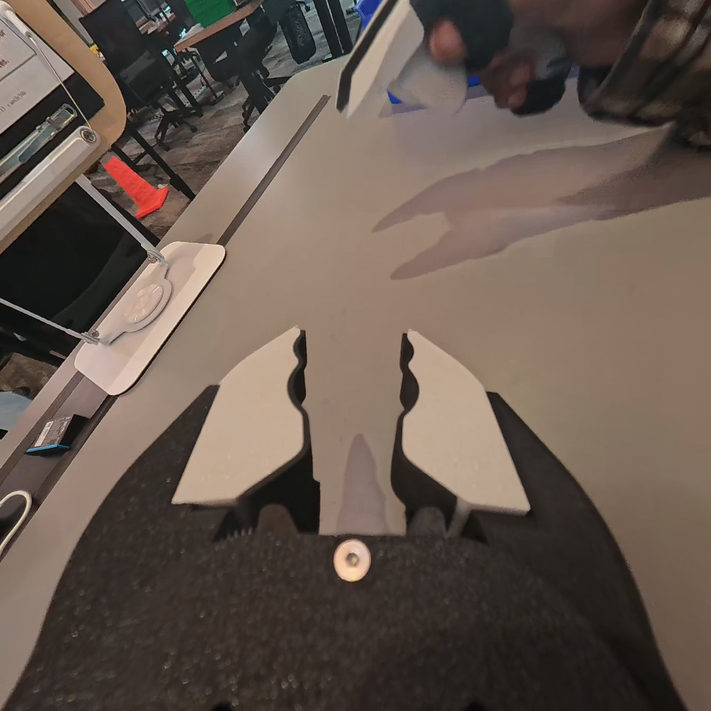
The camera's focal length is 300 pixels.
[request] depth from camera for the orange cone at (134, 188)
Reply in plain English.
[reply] The orange cone at (134, 188) is at a depth of 103.7 inches.
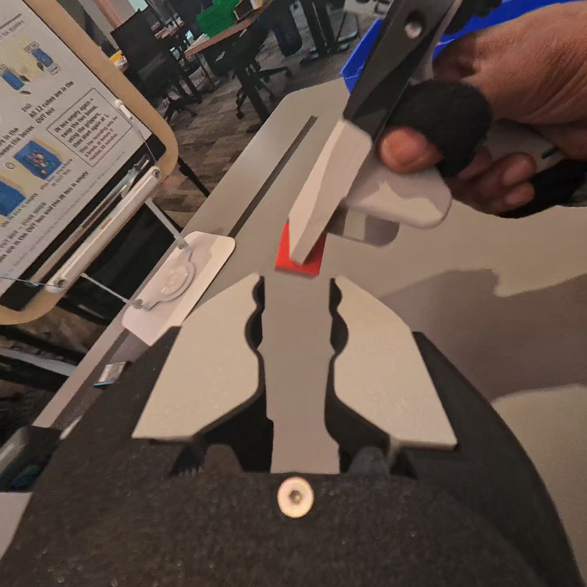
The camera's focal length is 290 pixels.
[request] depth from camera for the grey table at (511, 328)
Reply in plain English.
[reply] The grey table at (511, 328) is at a depth of 9.7 inches.
